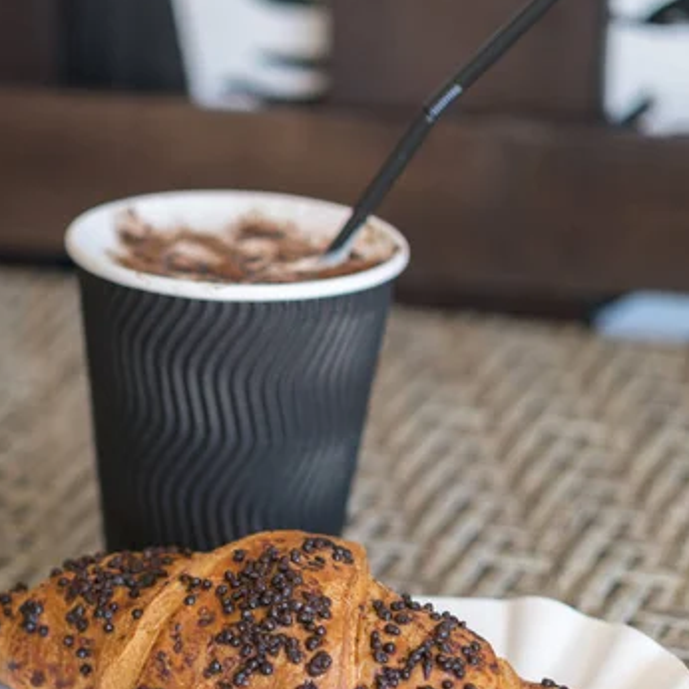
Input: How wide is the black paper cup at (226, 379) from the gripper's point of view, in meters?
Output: about 0.092 meters
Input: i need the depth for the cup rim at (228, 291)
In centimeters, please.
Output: about 65.2 centimeters
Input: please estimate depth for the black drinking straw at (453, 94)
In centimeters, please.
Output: about 65.8 centimeters
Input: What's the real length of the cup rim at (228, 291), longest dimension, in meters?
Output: about 0.086 meters
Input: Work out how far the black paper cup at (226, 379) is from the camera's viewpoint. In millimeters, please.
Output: about 666 millimeters
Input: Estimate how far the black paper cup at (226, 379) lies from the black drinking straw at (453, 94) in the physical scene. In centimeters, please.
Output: about 9.1 centimeters
